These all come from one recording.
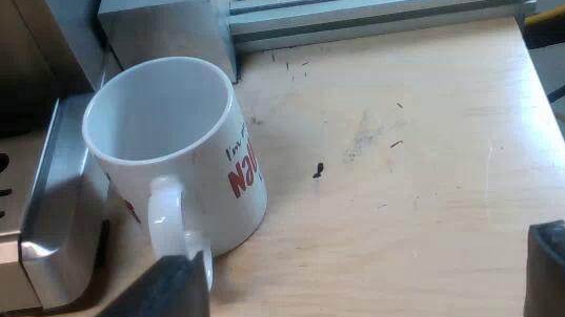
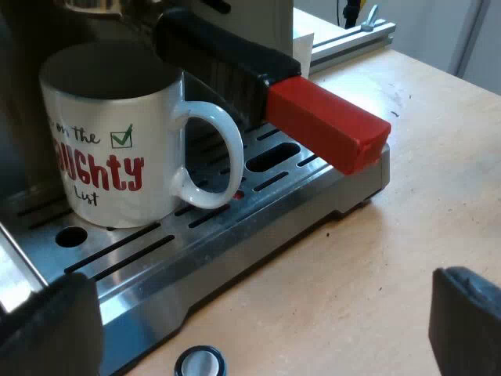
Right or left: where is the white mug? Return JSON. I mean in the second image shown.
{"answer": "left"}
